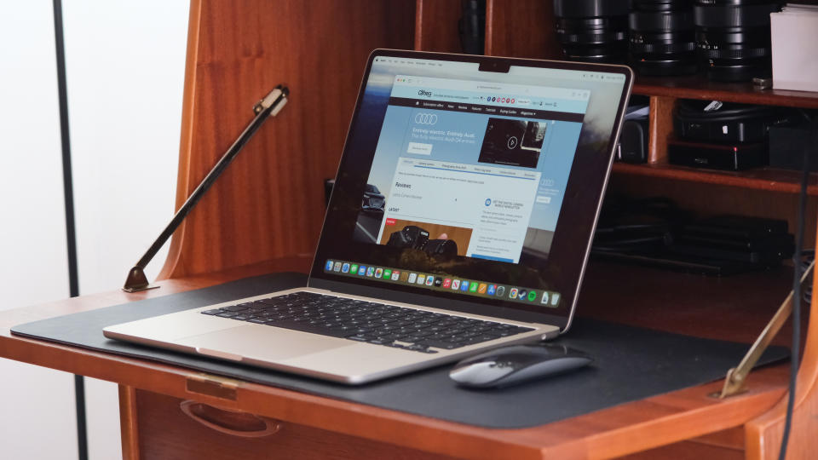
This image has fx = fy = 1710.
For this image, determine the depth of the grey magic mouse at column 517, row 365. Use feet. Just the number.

4.0

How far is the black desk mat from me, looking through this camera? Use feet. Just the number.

4.0

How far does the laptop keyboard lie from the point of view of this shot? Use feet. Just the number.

4.5

